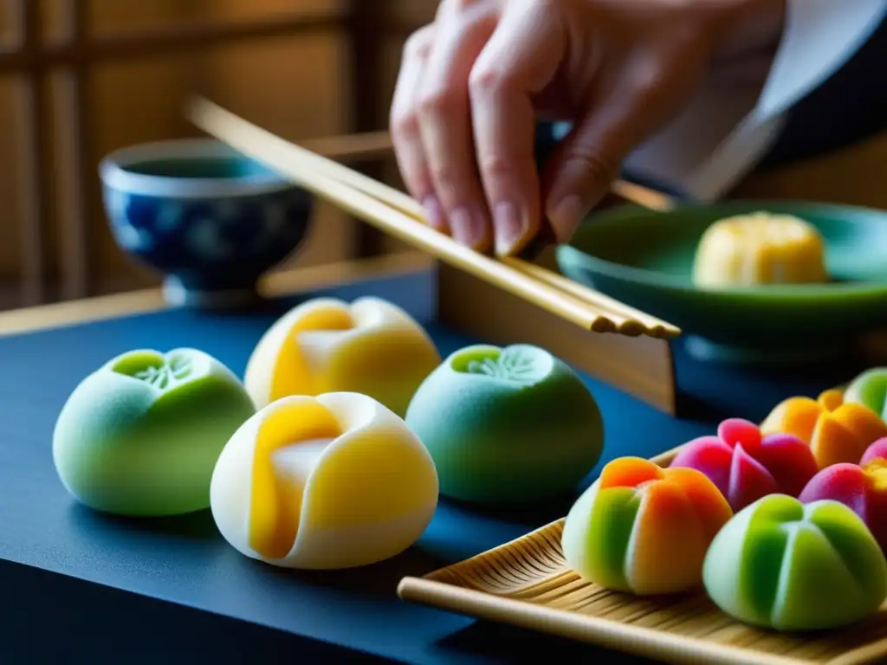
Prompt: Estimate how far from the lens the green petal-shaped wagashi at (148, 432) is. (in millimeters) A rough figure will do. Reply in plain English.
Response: Its depth is about 474 mm.

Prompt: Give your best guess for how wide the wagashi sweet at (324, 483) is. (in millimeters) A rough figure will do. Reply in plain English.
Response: It measures about 52 mm.

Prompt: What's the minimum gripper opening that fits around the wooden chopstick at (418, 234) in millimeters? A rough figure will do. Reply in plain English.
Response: Somewhere near 9 mm.

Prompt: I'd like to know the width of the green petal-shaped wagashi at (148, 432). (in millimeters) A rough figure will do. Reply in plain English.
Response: Around 49 mm across.

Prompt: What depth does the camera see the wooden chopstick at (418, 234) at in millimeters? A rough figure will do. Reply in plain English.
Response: Close to 575 mm.

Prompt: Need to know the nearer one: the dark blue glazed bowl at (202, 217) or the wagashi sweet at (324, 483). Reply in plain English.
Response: the wagashi sweet

